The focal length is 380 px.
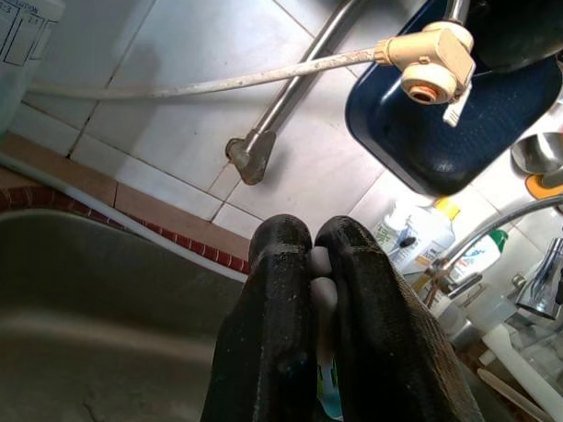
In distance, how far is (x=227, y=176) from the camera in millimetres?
498

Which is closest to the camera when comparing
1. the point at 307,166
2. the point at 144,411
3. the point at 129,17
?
the point at 129,17

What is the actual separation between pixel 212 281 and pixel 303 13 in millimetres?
342

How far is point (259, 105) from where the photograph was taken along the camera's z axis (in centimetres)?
45.9

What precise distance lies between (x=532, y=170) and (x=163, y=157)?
24.29 inches

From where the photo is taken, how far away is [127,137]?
0.43 metres

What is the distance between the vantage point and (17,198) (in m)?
0.32

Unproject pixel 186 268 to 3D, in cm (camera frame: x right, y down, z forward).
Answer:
(-11.3, 6.9, 43.5)

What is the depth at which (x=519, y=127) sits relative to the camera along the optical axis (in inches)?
21.52

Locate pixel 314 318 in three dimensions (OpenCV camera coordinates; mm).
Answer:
(6, 20, 66)

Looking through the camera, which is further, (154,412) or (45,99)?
(154,412)

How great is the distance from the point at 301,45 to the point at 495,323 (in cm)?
78.0

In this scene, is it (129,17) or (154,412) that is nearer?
(129,17)

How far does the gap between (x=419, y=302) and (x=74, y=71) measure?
1.386ft

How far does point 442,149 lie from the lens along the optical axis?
0.54 meters

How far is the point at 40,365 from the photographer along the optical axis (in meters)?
0.37

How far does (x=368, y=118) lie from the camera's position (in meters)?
0.49

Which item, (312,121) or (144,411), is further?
(312,121)

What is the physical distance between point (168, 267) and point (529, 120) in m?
0.56

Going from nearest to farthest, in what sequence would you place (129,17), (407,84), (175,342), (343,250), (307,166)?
(343,250) < (407,84) < (129,17) < (175,342) < (307,166)

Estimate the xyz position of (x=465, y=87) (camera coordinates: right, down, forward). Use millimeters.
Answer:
(147, -99, 289)

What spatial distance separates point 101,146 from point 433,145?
0.44 meters

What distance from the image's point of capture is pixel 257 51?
43.0 cm
